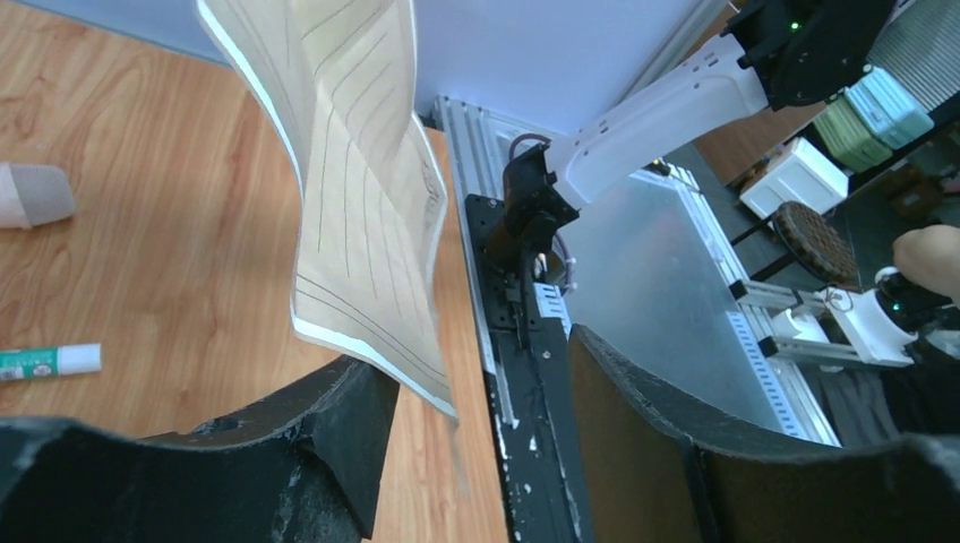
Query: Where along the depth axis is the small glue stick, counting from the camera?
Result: approx. 33 centimetres
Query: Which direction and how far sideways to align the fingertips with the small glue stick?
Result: left 28 centimetres
